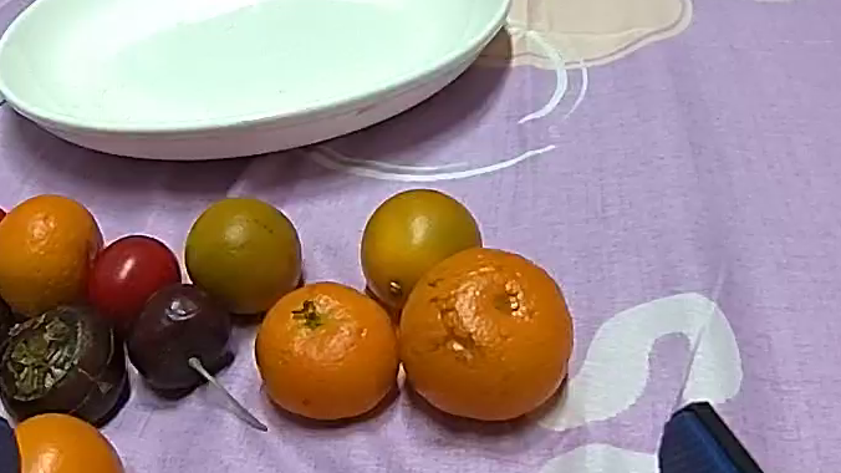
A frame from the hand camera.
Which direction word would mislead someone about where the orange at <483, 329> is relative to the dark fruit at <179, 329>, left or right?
Left
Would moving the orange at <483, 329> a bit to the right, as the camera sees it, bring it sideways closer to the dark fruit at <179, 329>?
No
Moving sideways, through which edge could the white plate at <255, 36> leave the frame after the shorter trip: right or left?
Left
